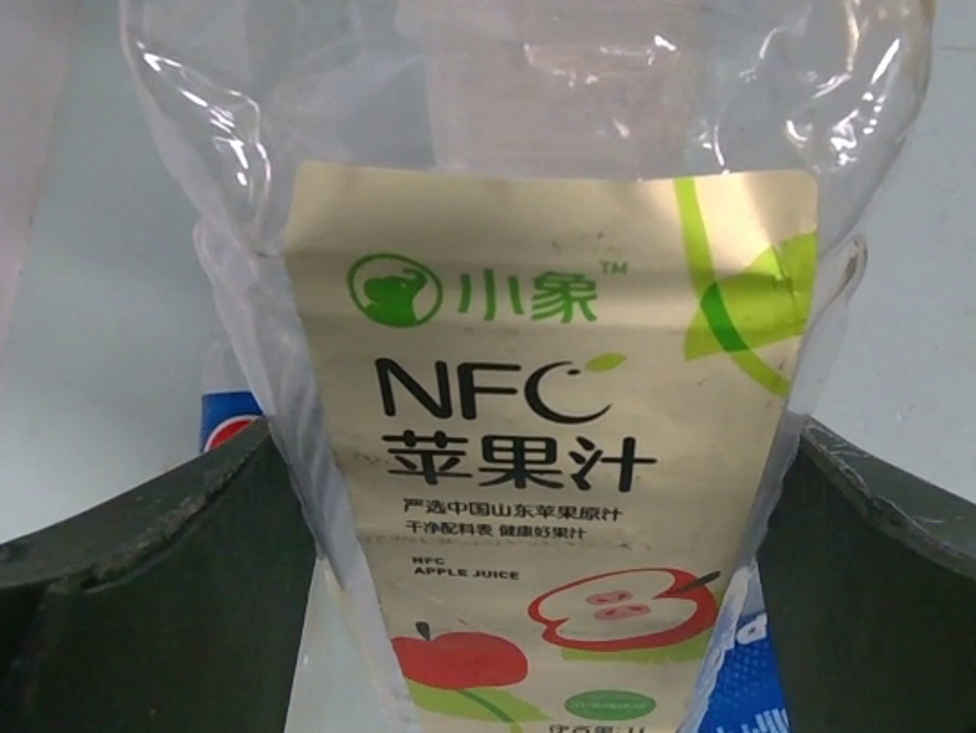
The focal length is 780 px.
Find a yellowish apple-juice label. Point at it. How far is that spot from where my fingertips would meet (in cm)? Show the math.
Where the fingertips would meet: pixel (543, 403), depth: about 14.9 cm
Yellowish apple-juice label: pixel (553, 323), depth: about 7.8 cm
Ahead = object depth - fingertip depth = 7.8 - 14.9 = -7.1 cm
Right of the fingertips: about 0.2 cm
Down from the fingertips: about -1.6 cm
Distance = sqrt(ahead^2 + right^2 + down^2) = sqrt((-7.1)^2 + 0.2^2 + (-1.6)^2) = 7.3 cm
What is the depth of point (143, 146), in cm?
50.8
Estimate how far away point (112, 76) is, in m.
0.532
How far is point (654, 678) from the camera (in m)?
0.126
